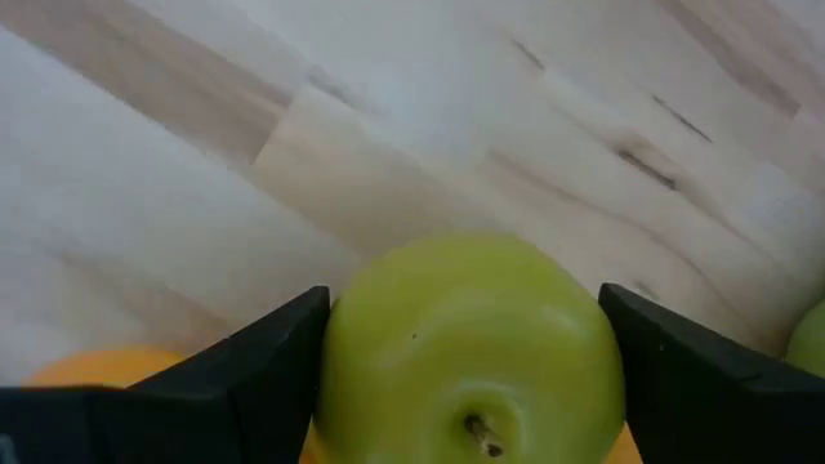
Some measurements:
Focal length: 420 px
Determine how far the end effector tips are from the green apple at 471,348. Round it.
3 centimeters.

